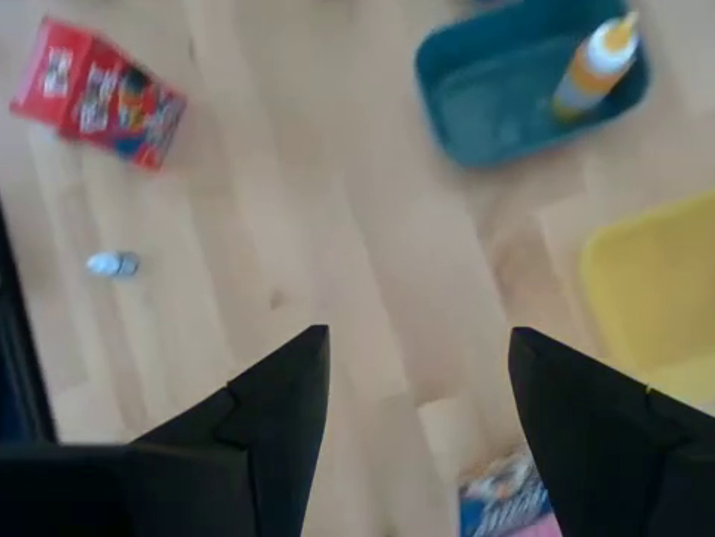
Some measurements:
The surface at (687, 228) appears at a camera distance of 36.5 centimetres.
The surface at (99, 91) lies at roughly 35.6 centimetres from the camera.
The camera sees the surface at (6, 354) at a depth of 47.2 centimetres.
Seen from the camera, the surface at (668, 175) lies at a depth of 37.0 centimetres.
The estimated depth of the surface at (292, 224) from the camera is 42.7 centimetres.
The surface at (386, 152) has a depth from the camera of 41.4 centimetres.
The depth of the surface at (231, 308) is 43.3 centimetres.
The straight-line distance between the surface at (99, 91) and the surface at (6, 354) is 28.0 centimetres.
